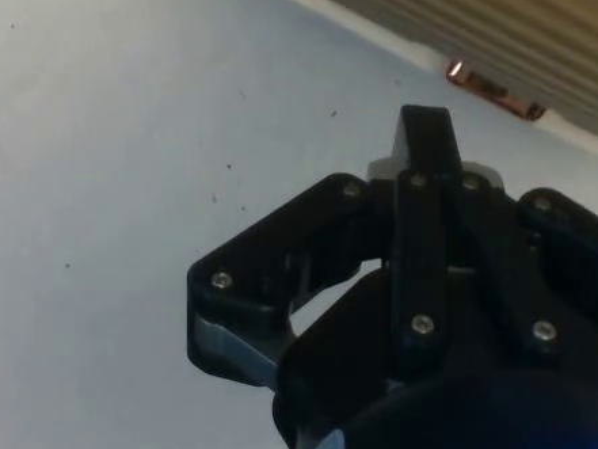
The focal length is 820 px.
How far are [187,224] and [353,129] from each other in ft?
0.402

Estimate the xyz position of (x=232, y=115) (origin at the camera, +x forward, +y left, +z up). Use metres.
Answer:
(0.480, 0.038, 0.062)

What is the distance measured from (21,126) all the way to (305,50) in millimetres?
177

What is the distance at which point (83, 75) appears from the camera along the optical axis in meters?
0.477

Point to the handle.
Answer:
[498, 90]

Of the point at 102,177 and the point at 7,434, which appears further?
the point at 7,434

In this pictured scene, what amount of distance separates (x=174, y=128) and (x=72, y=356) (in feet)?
0.648

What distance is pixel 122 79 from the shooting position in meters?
0.476

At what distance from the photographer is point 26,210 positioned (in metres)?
0.526

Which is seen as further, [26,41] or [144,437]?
[144,437]

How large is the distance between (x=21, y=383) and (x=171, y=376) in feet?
0.367

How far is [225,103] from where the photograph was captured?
1.564 ft

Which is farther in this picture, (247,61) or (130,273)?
(130,273)

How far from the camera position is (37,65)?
1.566 feet

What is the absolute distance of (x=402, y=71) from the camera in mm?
457

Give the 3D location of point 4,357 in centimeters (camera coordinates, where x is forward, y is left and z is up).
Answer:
(58.9, 20.9, -9.5)

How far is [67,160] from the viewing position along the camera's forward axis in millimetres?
505

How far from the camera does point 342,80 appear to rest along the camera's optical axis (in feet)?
1.519
